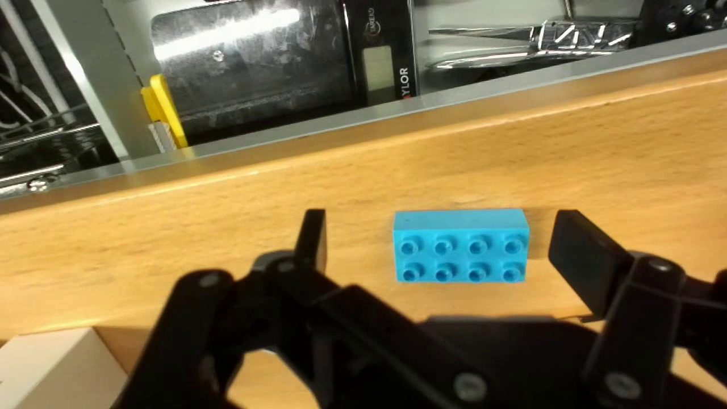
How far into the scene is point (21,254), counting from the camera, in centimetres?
28.4 centimetres

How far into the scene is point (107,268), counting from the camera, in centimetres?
28.1 centimetres

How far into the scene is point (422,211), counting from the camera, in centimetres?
23.6 centimetres

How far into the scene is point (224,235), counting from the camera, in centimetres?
25.7 centimetres

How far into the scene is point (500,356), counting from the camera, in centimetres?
8.4 centimetres

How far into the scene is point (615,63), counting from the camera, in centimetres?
23.6 centimetres

